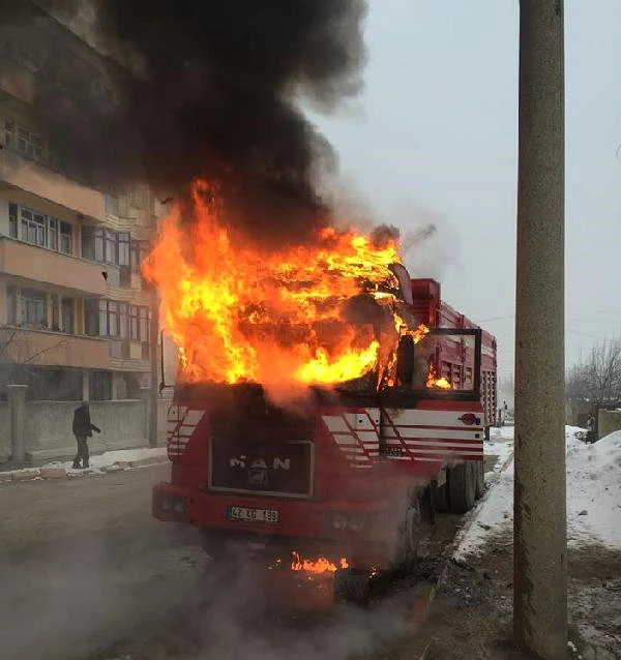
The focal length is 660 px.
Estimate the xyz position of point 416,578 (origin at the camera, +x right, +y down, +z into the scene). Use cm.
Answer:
(97, 228, 601)

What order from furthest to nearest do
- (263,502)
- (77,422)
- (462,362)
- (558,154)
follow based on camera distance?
(77,422), (462,362), (263,502), (558,154)

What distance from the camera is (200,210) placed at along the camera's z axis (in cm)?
660

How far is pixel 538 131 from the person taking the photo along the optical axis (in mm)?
4332

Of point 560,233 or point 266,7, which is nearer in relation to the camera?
point 560,233

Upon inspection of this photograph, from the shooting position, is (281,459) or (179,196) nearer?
(281,459)

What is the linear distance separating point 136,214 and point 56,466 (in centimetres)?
825

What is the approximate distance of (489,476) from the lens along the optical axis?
13.7 meters

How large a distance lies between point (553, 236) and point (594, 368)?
5541cm

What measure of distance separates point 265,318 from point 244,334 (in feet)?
0.82

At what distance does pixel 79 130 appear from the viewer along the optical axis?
6484 mm

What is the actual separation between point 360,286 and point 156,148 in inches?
104

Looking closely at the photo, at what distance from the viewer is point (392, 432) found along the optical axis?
18.7 ft

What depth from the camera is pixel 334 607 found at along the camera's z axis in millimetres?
5270

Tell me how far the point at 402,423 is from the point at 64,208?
20129 mm

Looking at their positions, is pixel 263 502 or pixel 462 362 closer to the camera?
pixel 263 502

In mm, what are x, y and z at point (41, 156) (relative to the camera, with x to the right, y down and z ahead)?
(-2871, -1853, 7004)

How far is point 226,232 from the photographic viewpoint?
21.0 feet

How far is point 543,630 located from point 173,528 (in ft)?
16.0

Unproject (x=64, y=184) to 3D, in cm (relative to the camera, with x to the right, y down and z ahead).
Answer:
(-318, -188, 848)

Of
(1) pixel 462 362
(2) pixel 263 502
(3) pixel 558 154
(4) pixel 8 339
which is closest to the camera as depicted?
(3) pixel 558 154

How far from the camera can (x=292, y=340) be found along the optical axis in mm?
5781

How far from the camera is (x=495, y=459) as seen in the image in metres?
17.3
